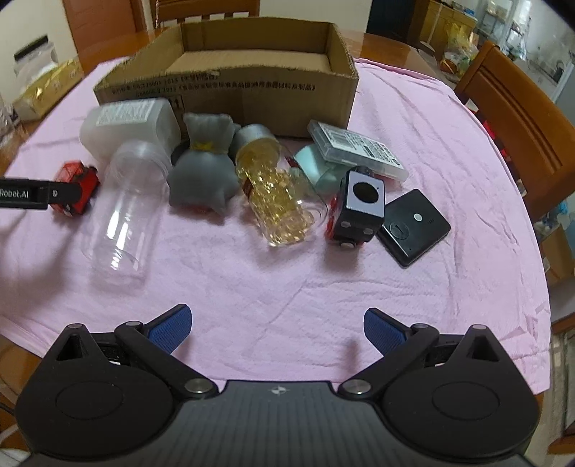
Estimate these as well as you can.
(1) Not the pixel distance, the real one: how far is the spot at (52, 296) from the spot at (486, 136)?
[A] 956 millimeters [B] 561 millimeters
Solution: B
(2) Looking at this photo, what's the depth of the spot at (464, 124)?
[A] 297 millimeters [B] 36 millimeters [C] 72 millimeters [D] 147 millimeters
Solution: A
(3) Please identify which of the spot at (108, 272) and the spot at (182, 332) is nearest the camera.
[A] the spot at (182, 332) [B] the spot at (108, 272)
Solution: A
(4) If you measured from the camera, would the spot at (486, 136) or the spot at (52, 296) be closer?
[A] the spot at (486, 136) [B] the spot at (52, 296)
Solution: B
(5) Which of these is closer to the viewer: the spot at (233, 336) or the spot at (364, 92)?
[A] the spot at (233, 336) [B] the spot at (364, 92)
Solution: A
